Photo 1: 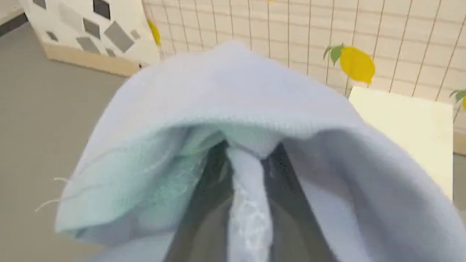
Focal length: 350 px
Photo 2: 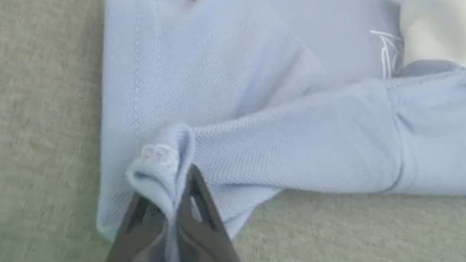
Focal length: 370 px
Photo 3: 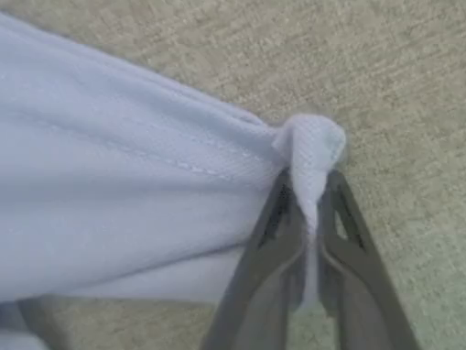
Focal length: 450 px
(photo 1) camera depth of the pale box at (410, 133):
0.71 m
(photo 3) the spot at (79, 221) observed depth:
0.11 m
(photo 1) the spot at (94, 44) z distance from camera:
1.14 m
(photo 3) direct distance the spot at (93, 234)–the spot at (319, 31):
0.07 m
